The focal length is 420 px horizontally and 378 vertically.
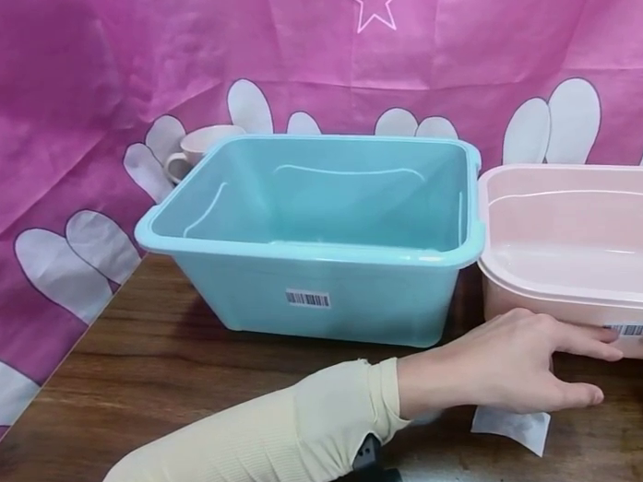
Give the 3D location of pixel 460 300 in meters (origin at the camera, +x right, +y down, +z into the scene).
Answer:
(0.162, 0.077, 0.476)

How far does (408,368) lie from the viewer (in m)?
0.282

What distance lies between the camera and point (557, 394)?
25.3 centimetres

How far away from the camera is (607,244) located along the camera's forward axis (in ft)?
1.441

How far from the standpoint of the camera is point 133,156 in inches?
22.77

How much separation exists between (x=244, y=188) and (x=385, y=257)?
22.7 centimetres

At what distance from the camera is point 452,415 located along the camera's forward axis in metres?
0.360

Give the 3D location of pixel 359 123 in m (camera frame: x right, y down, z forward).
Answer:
(0.054, -0.182, 0.598)

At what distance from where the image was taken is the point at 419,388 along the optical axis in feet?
0.880

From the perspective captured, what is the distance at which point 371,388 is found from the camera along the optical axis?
27.7cm

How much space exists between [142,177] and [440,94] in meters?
0.405

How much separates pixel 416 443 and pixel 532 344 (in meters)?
0.150

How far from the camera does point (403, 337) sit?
40.8 centimetres

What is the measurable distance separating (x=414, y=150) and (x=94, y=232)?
14.55 inches

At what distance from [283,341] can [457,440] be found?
20.2 centimetres

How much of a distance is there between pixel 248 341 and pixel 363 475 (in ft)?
0.710

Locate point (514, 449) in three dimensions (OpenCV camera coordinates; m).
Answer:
(0.157, 0.189, 0.324)

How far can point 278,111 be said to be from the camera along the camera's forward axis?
645 millimetres
